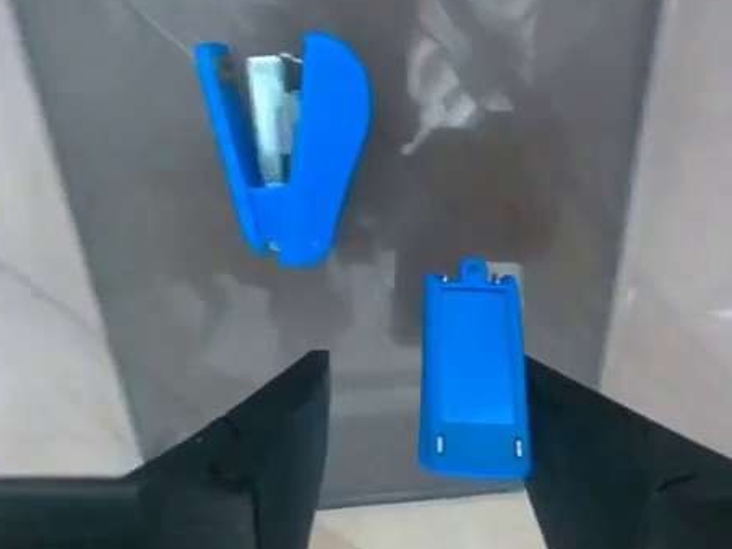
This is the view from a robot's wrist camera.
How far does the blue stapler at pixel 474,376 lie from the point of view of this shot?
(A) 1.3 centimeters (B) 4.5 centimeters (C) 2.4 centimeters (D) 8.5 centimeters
D
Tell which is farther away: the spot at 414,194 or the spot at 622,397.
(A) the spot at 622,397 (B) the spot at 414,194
A
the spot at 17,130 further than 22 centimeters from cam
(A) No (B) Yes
A
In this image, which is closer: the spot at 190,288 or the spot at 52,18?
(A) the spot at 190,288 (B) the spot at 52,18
B
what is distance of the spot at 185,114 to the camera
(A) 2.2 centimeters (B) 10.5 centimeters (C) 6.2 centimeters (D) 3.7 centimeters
B
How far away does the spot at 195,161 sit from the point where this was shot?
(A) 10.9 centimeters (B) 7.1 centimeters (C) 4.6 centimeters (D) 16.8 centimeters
A
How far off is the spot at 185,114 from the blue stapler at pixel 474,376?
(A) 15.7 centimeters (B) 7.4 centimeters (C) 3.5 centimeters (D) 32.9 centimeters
B
